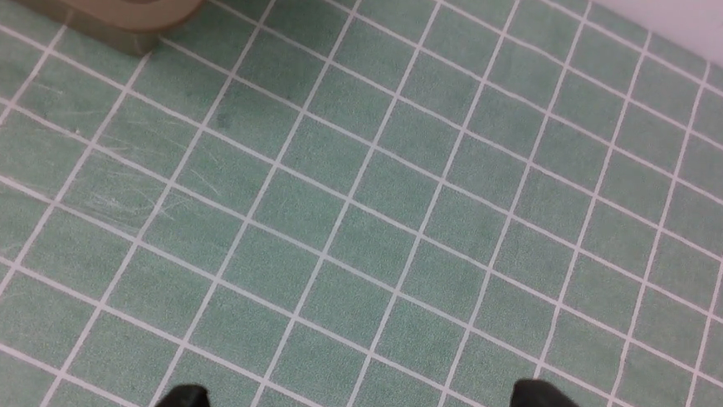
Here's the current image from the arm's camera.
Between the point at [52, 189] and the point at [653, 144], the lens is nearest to the point at [52, 189].
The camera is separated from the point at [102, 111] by 42.6 cm.
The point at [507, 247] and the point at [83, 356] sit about 25.1 cm from each other.
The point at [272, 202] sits 43.3 cm from the camera.
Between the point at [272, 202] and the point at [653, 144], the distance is 26.1 cm.
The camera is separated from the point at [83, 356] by 38.0 cm.
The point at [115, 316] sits 39.0 cm from the camera.
